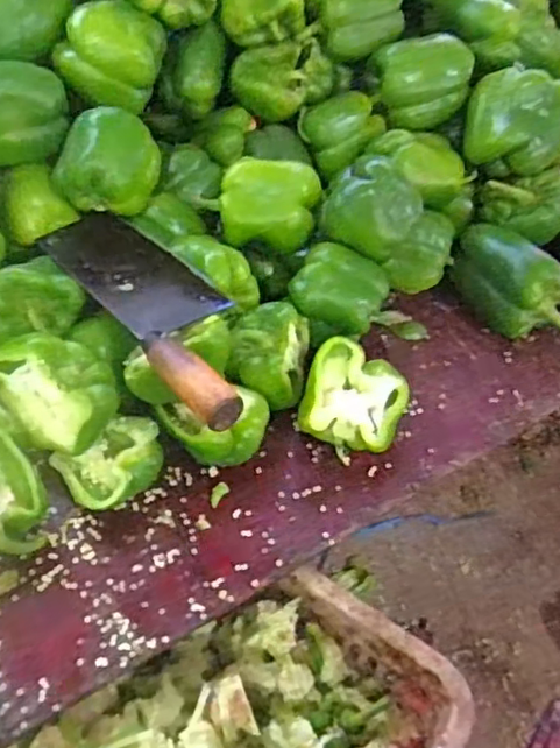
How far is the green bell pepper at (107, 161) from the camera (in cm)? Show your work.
Edge pixels: (52, 169), (161, 169)
Actual span ≈ 10.1 cm
Span in the image = 161 - 52 = 109 px
Focal length ≈ 740 px
Depth = focal length × actual span / span in the image = 740 × 10.1 / 109 = 68.6 cm
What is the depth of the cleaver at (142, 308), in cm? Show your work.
Edge pixels: (60, 228), (237, 421)
Actual span ≈ 21.4 cm
Span in the image = √((237 - 60)² + (421 - 228)²) = 262 px
Depth = focal length × actual span / span in the image = 740 × 21.4 / 262 = 60.4 cm
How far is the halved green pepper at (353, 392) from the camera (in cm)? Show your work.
Edge pixels: (307, 374), (397, 432)
Actual span ≈ 9.4 cm
Span in the image = √((397 - 307)² + (432 - 374)²) = 107 px
Depth = focal length × actual span / span in the image = 740 × 9.4 / 107 = 65.0 cm
